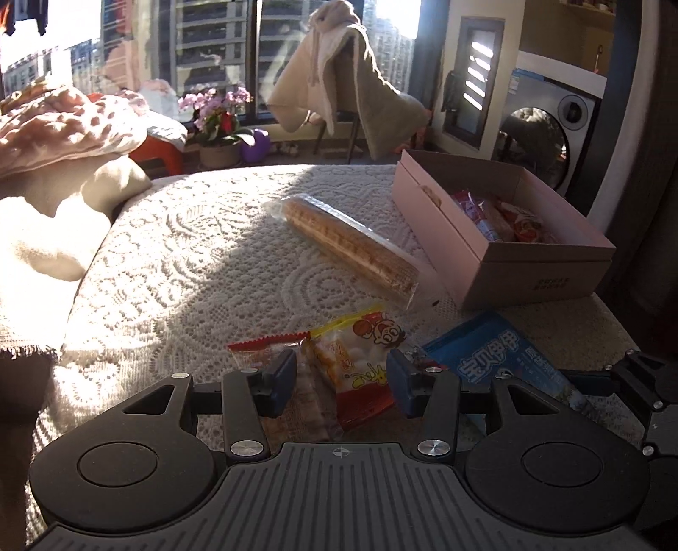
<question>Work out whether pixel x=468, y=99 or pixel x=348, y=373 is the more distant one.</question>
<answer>pixel x=468, y=99</answer>
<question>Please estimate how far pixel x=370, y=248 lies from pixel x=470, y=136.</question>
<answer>approximately 82.5 inches</answer>
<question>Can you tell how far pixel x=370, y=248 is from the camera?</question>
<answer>approximately 9.9 inches</answer>
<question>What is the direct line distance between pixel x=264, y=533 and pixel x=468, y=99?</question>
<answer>approximately 93.3 inches</answer>
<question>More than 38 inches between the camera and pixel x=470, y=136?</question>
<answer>yep</answer>
